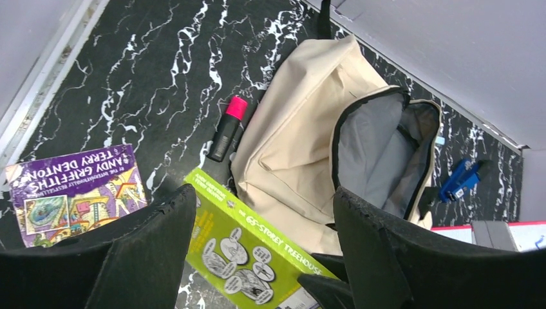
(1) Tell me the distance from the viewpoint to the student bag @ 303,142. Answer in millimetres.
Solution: 451 millimetres from the camera.
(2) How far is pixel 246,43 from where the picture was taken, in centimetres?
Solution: The camera is 47.7 centimetres from pixel 246,43.
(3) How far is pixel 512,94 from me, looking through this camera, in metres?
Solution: It's 0.649 metres away.
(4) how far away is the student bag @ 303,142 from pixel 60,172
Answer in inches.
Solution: I get 13.0 inches.
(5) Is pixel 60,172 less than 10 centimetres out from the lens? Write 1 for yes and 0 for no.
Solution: 0
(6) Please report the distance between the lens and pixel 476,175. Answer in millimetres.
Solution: Depth: 640 millimetres.
